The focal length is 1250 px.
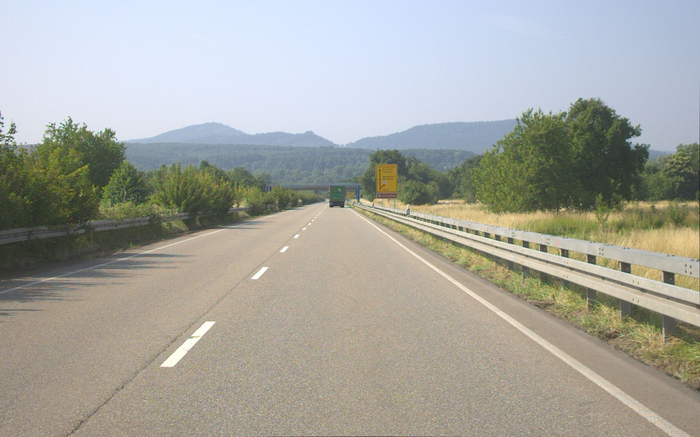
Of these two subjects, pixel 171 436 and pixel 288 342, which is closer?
pixel 171 436

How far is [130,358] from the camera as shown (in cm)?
1158

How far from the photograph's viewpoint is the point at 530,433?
816cm

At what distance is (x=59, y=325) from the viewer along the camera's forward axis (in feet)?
47.1

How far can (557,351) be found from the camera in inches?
493

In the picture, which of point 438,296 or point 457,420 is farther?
point 438,296

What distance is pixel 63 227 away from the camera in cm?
2948

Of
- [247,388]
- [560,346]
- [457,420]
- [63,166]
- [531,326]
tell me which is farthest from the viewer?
[63,166]

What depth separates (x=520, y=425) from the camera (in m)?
8.58

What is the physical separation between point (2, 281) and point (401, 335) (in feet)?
32.8

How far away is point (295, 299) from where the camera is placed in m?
18.3

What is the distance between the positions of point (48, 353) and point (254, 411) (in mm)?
3763

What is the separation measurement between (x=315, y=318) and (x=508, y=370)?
4.95m

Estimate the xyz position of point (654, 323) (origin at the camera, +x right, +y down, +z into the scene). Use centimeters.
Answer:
(364, 129, 1484)

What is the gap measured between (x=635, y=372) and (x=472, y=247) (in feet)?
76.0

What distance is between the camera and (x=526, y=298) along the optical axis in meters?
19.1

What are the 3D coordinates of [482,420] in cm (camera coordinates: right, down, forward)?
(94, 143, 872)

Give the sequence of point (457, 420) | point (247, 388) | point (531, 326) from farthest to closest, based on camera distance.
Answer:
point (531, 326) → point (247, 388) → point (457, 420)

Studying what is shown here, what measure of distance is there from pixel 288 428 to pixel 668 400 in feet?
10.3

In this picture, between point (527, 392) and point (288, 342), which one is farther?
point (288, 342)

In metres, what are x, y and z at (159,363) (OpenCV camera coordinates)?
(-1.69, 1.34, 11.26)

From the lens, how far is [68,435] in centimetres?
796

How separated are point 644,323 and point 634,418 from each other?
633 cm
